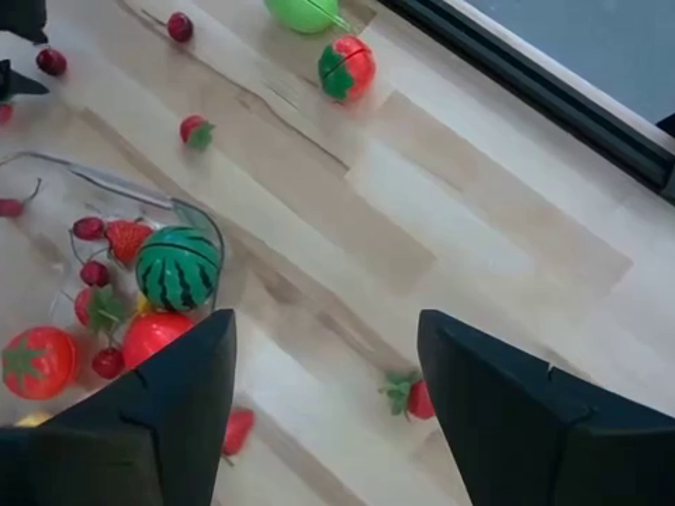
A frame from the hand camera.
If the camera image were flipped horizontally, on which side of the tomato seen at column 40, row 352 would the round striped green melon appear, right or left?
left

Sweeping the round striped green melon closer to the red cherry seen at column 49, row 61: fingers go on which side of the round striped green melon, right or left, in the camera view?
right

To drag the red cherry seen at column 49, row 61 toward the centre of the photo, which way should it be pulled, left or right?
right

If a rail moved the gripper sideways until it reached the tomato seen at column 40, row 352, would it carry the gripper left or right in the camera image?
left

